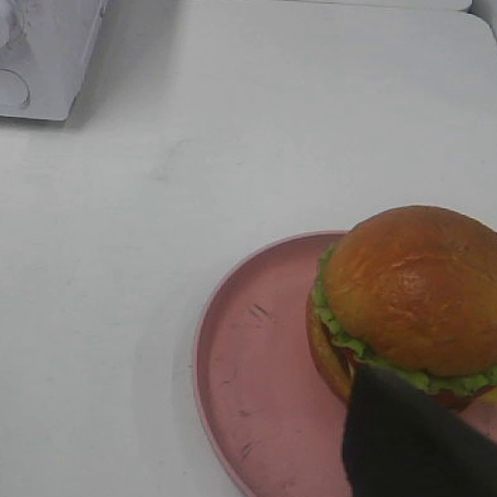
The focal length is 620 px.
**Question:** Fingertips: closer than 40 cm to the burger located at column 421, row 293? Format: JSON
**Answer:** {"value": true}

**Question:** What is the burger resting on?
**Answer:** A round pink plate

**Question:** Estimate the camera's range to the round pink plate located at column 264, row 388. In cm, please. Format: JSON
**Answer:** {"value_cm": 38}

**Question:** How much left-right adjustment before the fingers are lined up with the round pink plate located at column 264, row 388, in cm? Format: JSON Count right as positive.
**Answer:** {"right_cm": 7}

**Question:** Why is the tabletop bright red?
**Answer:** The tabletop isn't red; it is white.

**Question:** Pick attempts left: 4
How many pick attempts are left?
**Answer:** 4 attempts

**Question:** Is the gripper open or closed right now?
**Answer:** I can't tell, because only a blurry dark part at the bottom edge is visible.

